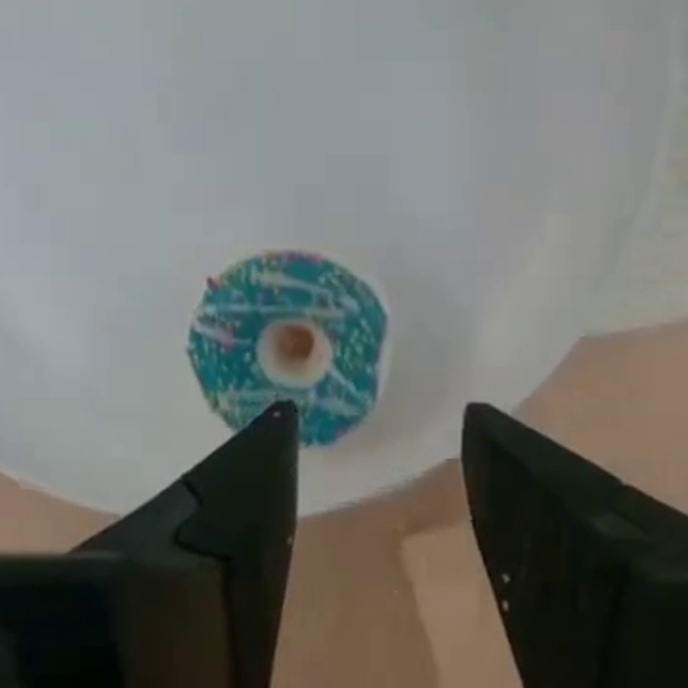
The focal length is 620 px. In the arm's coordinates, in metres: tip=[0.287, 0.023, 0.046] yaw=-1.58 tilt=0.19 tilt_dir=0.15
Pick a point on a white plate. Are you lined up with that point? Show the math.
White plate: pixel (21, 161)
Spot straight below the gripper: (374, 400)
Gap right in the image ~ -0.085 m
Gap up in the image ~ 0.054 m
Image right, in the arm's axes = (cos(yaw), sin(yaw)) = (cos(-1.58), sin(-1.58)) = (-0.009, -1.000)
Image up, in the arm's axes = (-sin(yaw), cos(yaw)) = (1.000, -0.009)
Move = gap right * image right + gap up * image up = -0.085 * (-0.009, -1.000) + 0.054 * (1.000, -0.009) = (0.055, 0.085) m
New position = tip + move = (0.287, 0.023) + (0.055, 0.085) = (0.342, 0.108) m
Distance to move = sqrt(0.055**2 + 0.085**2) = 0.101 m
Lined up (within 0.02 m)? 0.101 >= 0.02, so no
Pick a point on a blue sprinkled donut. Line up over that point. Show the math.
Blue sprinkled donut: pixel (289, 327)
Spot straight below the gripper: (374, 400)
Gap right in the image ~ -0.019 m
Gap up in the image ~ 0.017 m
Image right, in the arm's axes = (cos(yaw), sin(yaw)) = (cos(-1.58), sin(-1.58)) = (-0.009, -1.000)
Image up, in the arm's axes = (-sin(yaw), cos(yaw)) = (1.000, -0.009)
Move = gap right * image right + gap up * image up = -0.019 * (-0.009, -1.000) + 0.017 * (1.000, -0.009) = (0.017, 0.019) m
New position = tip + move = (0.287, 0.023) + (0.017, 0.019) = (0.304, 0.042) m
Distance to move = sqrt(0.017**2 + 0.019**2) = 0.025 m
Lined up already (within 0.02 m)? 0.025 >= 0.02, so no
